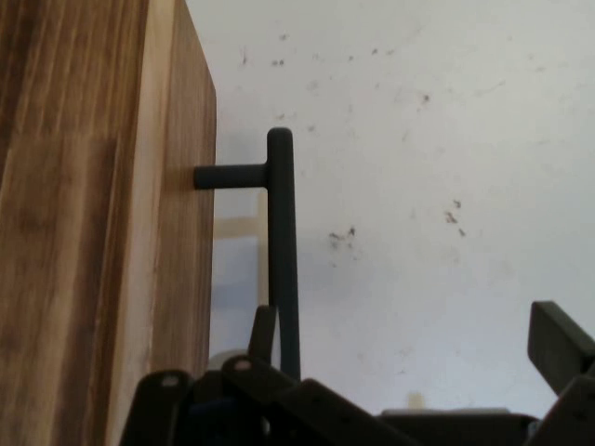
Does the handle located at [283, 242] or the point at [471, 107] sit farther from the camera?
The point at [471, 107] lies farther out.
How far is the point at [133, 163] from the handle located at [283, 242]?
About 3.6 inches.
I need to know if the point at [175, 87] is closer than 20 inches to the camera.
Yes.
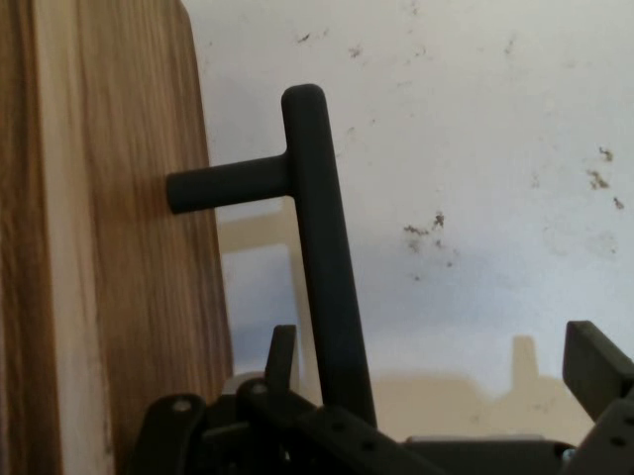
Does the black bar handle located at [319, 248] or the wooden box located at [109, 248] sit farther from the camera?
The black bar handle lies farther out.
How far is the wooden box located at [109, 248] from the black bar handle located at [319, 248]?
About 2.6 inches.
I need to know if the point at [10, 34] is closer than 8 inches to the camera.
Yes.
